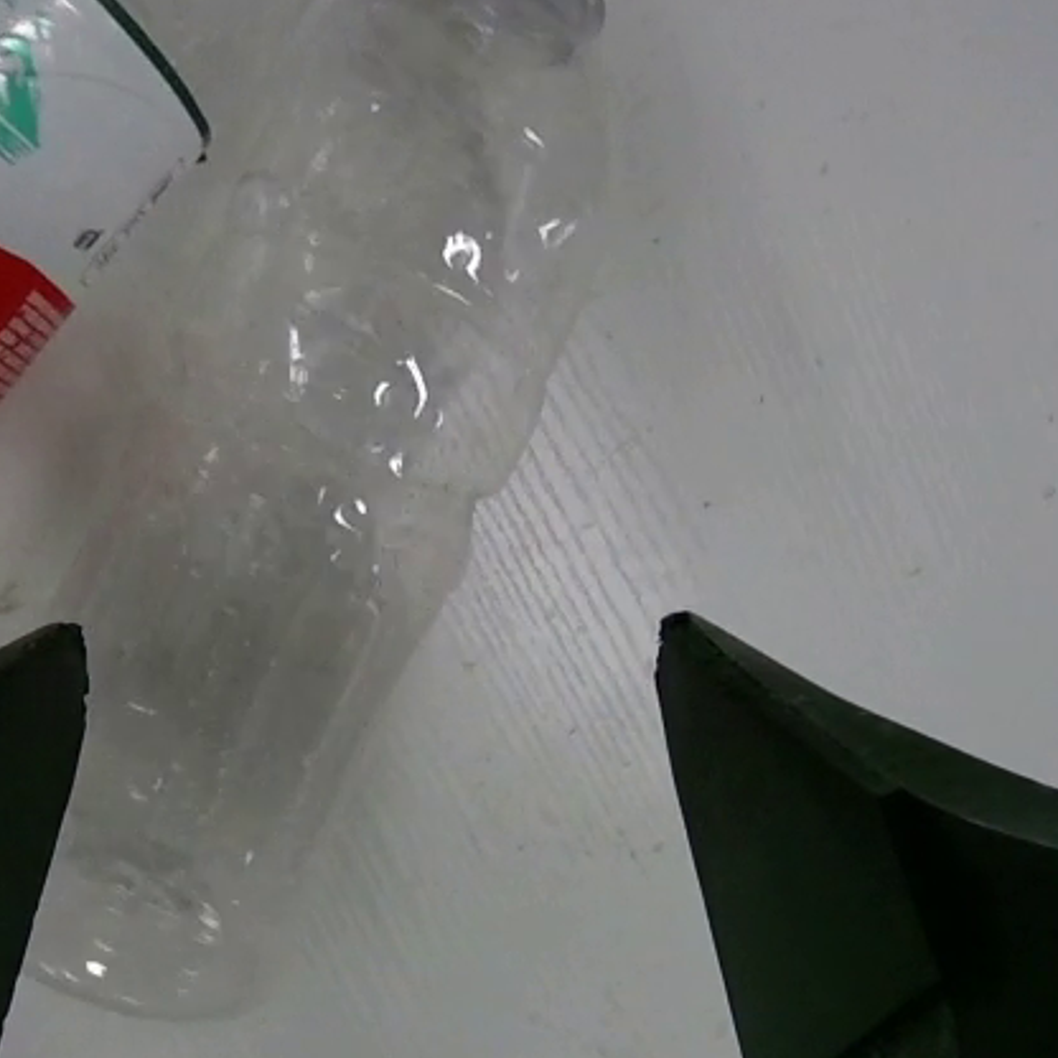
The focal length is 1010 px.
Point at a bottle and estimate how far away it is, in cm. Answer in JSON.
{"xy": [387, 293], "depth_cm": 20.8}
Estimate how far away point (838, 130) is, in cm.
23.0
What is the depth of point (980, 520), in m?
0.244
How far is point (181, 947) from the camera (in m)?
0.207
